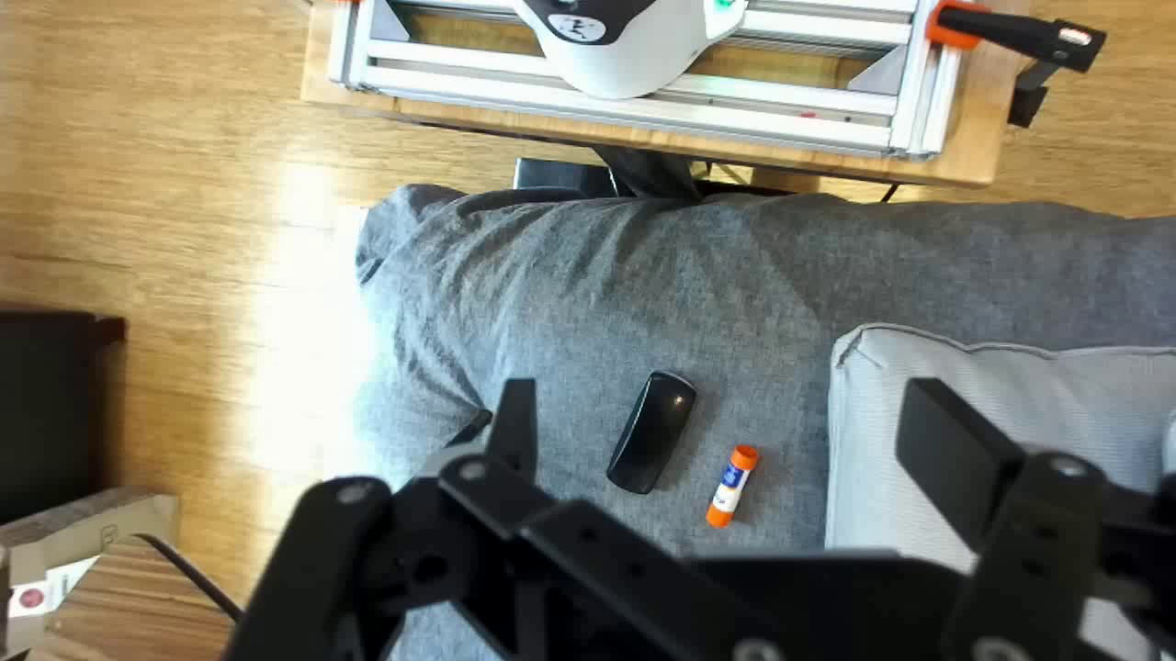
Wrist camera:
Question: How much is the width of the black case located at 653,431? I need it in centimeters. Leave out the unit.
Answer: 6.5

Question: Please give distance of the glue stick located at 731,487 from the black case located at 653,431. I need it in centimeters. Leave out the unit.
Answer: 10.9

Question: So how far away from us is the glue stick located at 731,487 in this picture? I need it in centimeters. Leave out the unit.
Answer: 78.0

